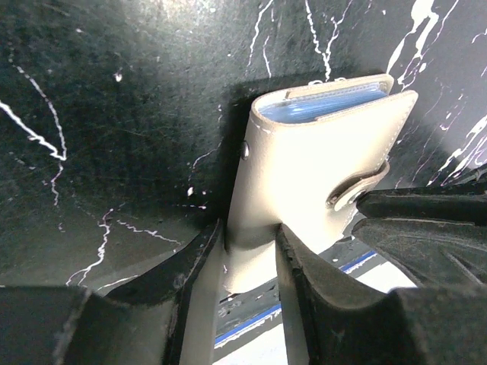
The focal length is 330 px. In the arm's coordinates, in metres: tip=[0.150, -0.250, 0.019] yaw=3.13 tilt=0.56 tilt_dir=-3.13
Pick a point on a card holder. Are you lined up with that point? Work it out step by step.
Card holder: pixel (316, 160)
Where the gripper would land: (246, 224)
Error right in the picture ~ 0.021 m
Error up in the picture ~ 0.042 m
Picture right, in the arm's axes = (cos(yaw), sin(yaw)) = (cos(3.13), sin(3.13)) = (-1.000, 0.012)
Picture up, in the arm's axes = (-sin(yaw), cos(yaw)) = (-0.012, -1.000)
Move = error right * picture right + error up * picture up = 0.021 * (-1.000, 0.012) + 0.042 * (-0.012, -1.000) = (-0.022, -0.042) m
Target = tip + move = (0.150, -0.250) + (-0.022, -0.042) = (0.128, -0.292) m
Length of the move = sqrt((-0.022)**2 + (-0.042)**2) = 0.047 m
Lined up (within 0.02 m)? 0.047 >= 0.02, so no
